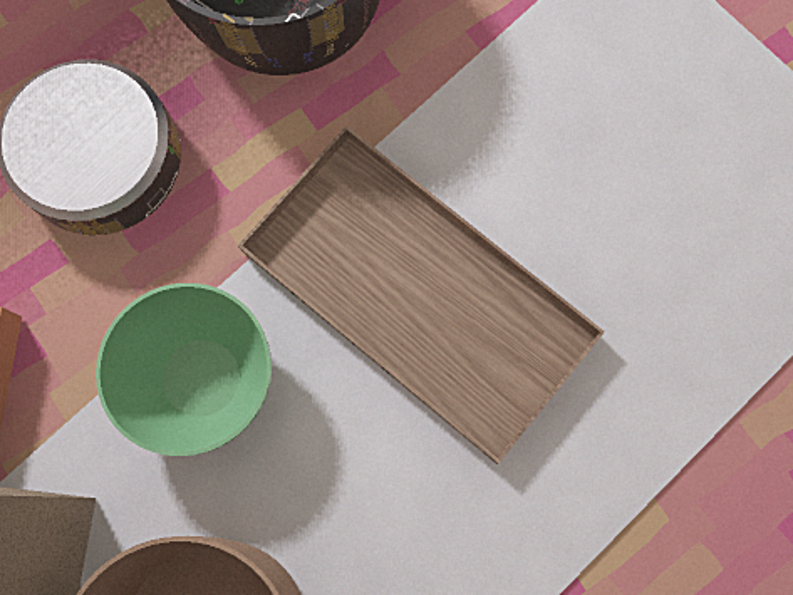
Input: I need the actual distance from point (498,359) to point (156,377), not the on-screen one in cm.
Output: 17
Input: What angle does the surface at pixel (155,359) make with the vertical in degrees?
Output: 43
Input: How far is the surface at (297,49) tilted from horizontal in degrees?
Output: 85
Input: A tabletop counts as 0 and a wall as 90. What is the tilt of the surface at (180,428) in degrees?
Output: 51
